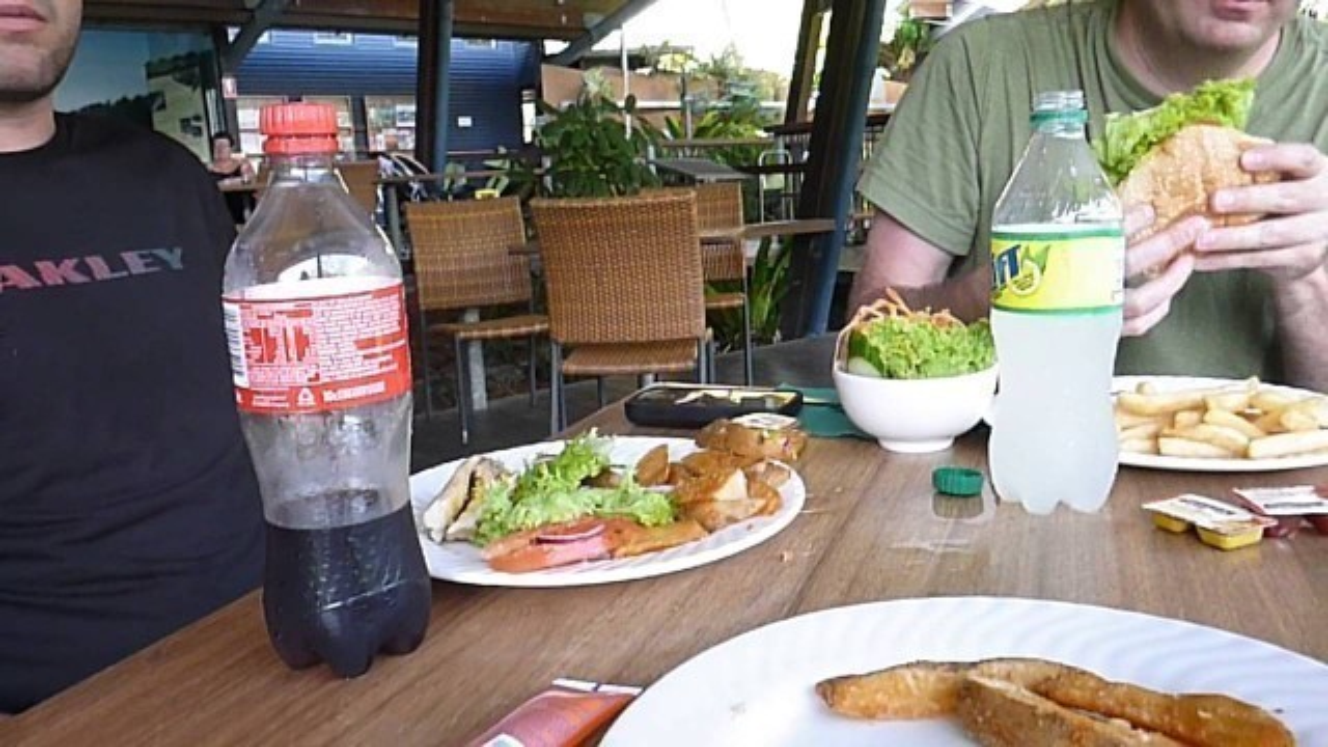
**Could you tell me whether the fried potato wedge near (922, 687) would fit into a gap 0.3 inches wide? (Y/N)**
N

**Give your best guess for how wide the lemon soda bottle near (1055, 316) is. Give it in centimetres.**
6.4 centimetres

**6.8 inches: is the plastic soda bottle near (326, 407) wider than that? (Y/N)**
N

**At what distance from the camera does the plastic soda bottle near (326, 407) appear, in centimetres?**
63.9 centimetres

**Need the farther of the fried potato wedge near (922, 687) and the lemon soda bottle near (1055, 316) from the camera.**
The lemon soda bottle

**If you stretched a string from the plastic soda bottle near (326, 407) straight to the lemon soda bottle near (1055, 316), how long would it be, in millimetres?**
353 millimetres

